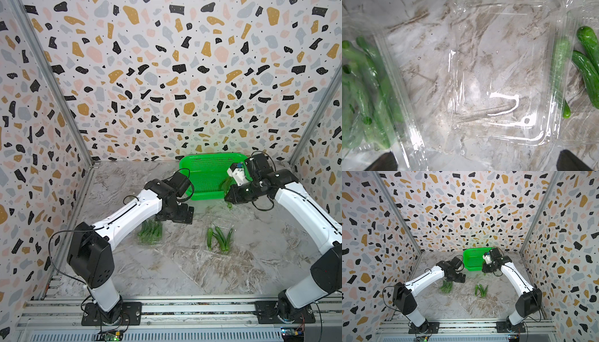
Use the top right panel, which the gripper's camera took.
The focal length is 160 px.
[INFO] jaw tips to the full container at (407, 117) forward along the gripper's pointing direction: 11.0 cm
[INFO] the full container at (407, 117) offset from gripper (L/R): left 9.6 cm
